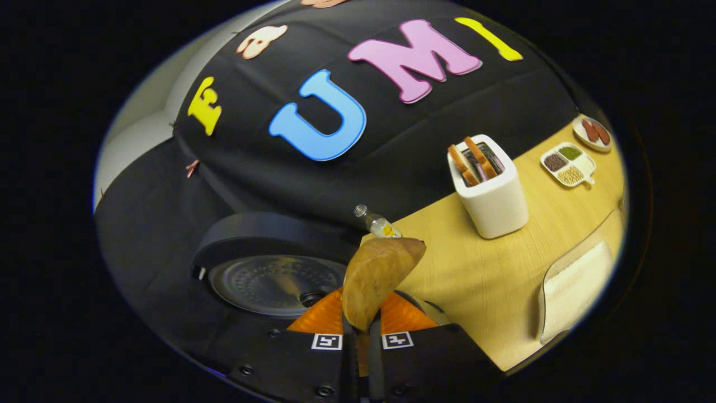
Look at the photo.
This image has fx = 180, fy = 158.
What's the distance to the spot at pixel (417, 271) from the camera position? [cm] 42.6 cm
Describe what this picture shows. A gripper holds a brown, wooden-looking object near a light wood table with a white toaster, a small bottle and dishes of food, in front of a black cloth with large colourful letters.
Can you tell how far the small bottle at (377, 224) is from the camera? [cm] 52.8 cm
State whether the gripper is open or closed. The gripper looks closed around a brown object.
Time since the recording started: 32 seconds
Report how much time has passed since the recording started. 32 seconds
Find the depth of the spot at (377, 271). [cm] 8.3 cm
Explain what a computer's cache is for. A cache keeps frequently used data close at hand so the computer can get it more quickly.
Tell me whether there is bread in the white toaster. Yes, there is.
